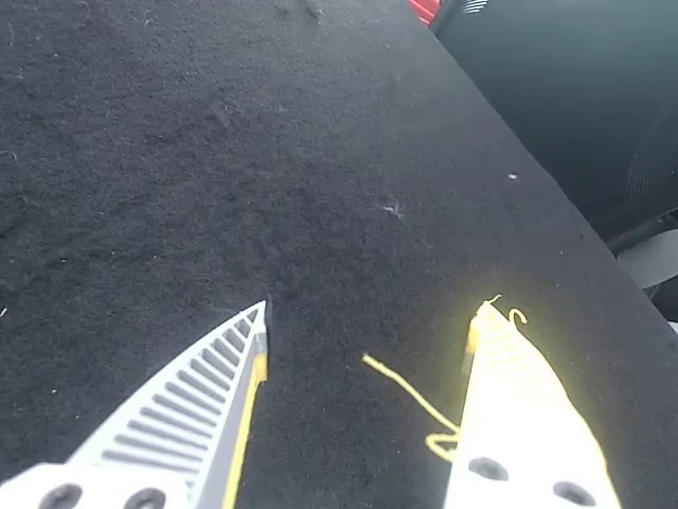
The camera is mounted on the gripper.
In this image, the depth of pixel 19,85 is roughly 21.9 centimetres.
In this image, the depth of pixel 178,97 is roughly 26.1 centimetres.
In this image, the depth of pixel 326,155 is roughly 29.3 centimetres.
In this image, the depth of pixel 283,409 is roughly 20.0 centimetres.
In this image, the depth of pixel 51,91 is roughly 22.5 centimetres.
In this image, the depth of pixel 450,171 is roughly 34.8 centimetres.
